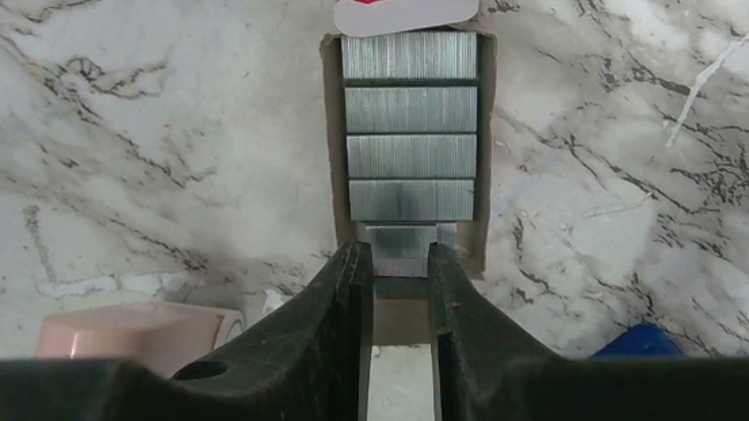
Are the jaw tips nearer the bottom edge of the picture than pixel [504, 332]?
No.
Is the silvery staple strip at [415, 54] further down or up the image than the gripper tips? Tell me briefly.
In the image, the silvery staple strip at [415, 54] appears further up.
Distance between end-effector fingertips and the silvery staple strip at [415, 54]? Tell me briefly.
Something like 2.0 inches.
